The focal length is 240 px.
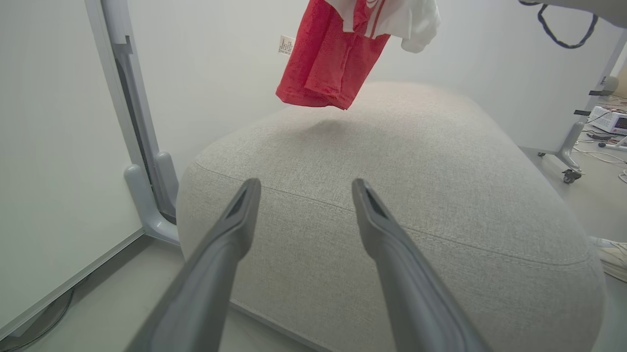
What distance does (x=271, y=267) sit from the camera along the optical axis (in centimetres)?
31.3

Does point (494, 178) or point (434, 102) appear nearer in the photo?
point (494, 178)

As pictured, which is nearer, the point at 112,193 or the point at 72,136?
the point at 72,136

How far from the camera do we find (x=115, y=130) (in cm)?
48.8

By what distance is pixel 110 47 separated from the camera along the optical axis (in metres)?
0.45

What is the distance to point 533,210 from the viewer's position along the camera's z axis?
25.2 centimetres

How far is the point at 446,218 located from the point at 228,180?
0.27 metres

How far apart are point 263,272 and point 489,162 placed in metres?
0.35

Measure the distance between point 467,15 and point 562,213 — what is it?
3.685 ft

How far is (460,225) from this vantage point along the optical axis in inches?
9.46

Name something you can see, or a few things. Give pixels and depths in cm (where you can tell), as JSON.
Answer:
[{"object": "castor", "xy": [567, 176], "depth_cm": 105.3}, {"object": "hanging red garment", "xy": [326, 63]}, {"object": "grey post", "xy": [141, 146], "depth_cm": 56.1}]

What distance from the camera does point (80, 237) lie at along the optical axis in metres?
0.46

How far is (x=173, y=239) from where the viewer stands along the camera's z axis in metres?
0.58

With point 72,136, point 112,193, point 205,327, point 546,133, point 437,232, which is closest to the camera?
point 205,327

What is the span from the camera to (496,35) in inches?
39.96

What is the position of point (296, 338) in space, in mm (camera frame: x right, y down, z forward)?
(-29, 288, 400)

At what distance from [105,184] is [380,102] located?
0.63 m

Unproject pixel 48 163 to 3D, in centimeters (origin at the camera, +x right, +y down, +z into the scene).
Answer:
(-45.8, -0.9, 39.0)
